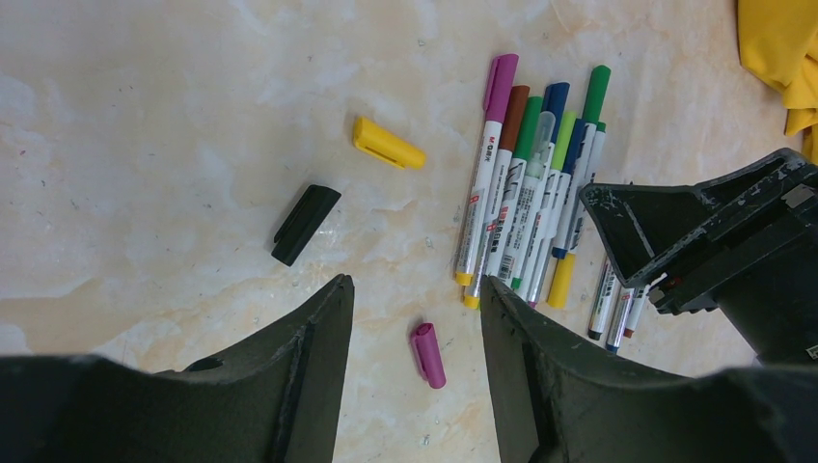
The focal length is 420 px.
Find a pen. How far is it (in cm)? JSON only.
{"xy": [504, 63], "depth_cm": 24.6}
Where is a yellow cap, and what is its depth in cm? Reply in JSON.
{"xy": [376, 142], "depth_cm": 20.5}
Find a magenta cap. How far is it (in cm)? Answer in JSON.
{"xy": [424, 340], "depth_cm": 24.1}
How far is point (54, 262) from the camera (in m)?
0.151
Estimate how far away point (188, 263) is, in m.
0.176
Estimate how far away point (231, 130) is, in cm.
17.8
